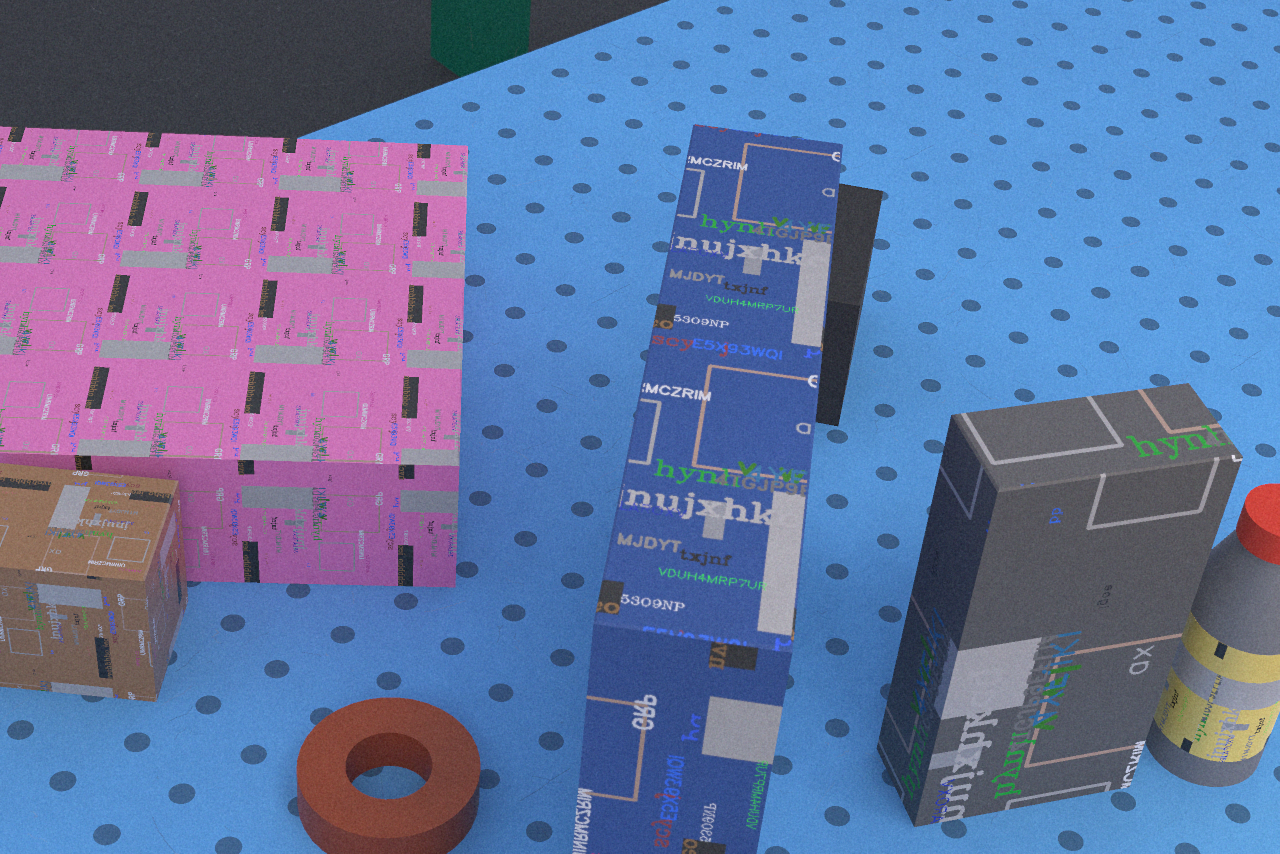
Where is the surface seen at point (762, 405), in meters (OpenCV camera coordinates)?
(0.039, -0.007, 0.689)

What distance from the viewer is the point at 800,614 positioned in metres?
0.902

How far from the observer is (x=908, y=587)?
920 mm

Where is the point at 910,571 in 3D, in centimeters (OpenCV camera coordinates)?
(11.6, 6.2, 92.7)

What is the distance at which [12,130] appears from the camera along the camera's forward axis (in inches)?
39.58

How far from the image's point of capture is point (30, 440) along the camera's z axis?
84.4 cm

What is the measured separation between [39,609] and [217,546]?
89 mm

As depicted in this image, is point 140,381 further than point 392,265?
No

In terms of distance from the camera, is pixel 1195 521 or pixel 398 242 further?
pixel 398 242

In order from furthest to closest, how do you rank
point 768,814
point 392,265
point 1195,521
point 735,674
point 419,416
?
point 392,265
point 419,416
point 768,814
point 1195,521
point 735,674

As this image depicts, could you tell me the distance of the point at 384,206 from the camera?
3.223 ft

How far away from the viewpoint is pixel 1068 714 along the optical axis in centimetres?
80.0

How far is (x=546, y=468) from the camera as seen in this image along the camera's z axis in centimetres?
95.9

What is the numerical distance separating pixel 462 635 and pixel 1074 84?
22.23 inches

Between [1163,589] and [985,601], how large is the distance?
7.1 centimetres

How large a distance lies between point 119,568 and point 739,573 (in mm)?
277

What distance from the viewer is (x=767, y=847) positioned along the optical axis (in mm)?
808

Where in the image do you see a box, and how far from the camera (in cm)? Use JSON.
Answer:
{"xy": [712, 508], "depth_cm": 65.0}
